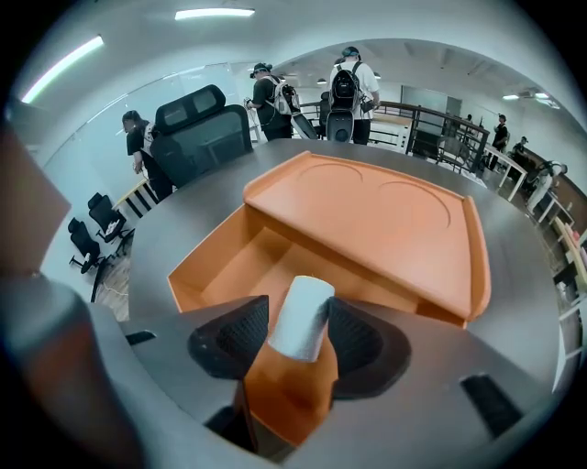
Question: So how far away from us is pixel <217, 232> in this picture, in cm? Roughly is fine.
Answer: Approx. 16 cm.

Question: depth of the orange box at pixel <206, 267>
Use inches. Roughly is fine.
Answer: Approx. 6 in.

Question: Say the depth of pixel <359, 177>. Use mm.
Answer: Approx. 173 mm.

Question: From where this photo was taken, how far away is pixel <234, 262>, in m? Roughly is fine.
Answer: Approx. 0.19 m.

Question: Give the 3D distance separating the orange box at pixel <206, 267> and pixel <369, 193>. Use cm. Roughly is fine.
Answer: Approx. 22 cm.

